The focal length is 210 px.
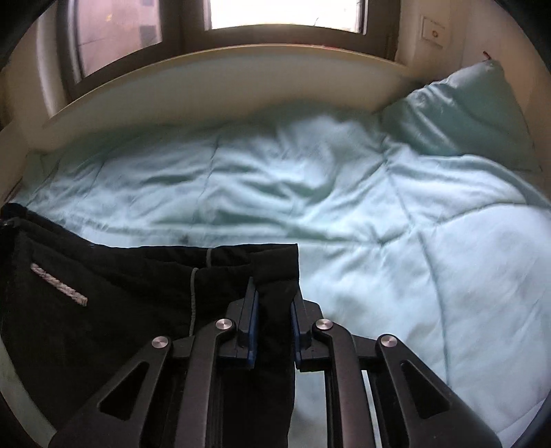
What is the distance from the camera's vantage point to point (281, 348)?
10.0 cm

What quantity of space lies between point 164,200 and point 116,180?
186 mm

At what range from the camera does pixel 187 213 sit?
0.33 meters

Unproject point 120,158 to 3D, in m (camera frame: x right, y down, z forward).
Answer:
(-0.404, -0.192, 0.427)

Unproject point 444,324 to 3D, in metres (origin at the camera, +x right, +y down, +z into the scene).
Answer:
(0.182, 0.099, 0.154)

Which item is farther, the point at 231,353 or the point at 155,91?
the point at 155,91

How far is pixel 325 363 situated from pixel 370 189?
1.070 feet

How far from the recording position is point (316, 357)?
2.51 inches

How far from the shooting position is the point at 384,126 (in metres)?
0.37

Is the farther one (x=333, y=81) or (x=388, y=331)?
(x=333, y=81)

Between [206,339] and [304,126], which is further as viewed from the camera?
[304,126]

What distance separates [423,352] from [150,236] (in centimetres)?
41.3

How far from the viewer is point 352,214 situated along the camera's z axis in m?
0.31

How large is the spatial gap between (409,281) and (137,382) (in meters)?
0.27

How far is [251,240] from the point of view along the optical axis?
29.2 cm

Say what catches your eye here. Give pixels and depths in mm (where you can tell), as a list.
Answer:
- pale green duvet (379,221): 286 mm
- jacket (114,293)
- headboard (220,86): 405 mm

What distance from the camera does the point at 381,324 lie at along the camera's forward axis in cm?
19.9

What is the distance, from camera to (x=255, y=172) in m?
0.36
